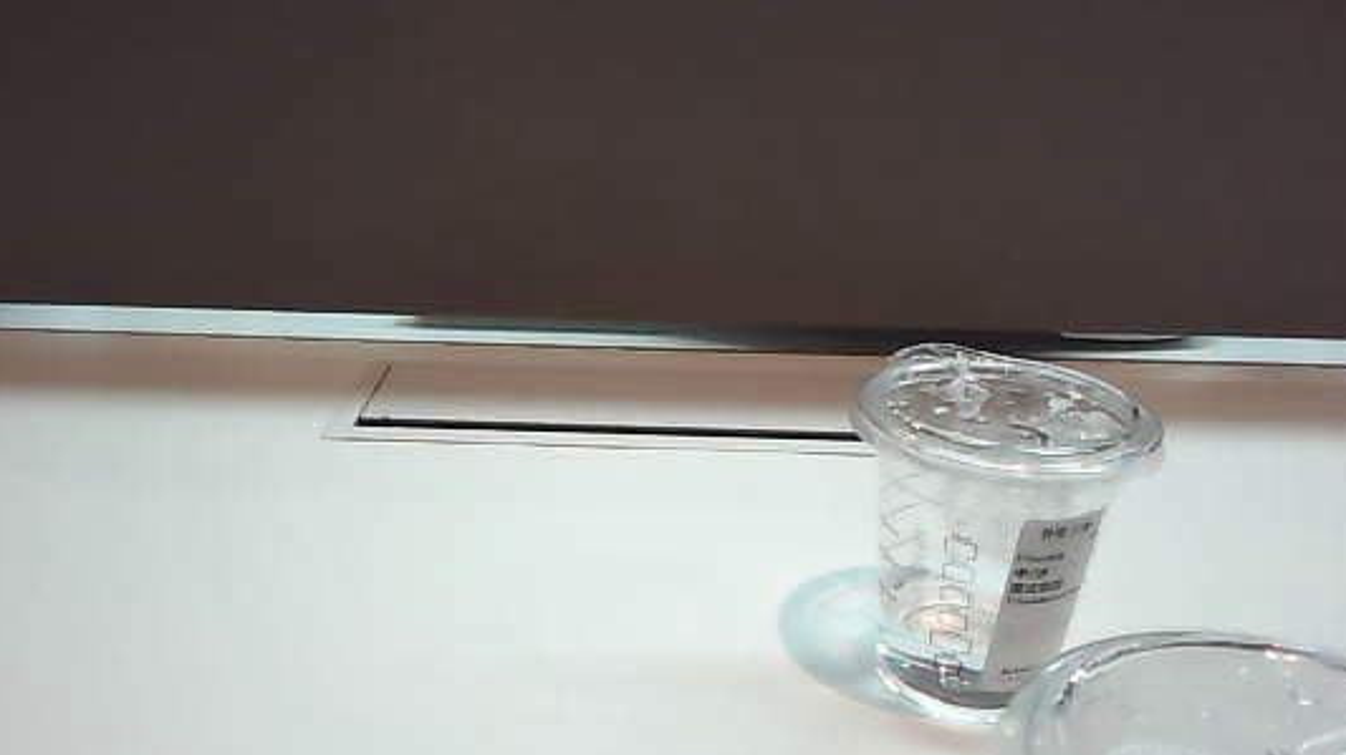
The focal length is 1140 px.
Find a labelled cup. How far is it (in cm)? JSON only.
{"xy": [1008, 455], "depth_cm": 35.5}
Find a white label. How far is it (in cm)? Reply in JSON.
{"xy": [1054, 549], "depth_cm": 36.7}
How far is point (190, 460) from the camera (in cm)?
58.5
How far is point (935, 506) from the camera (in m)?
0.374
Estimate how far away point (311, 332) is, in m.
0.750
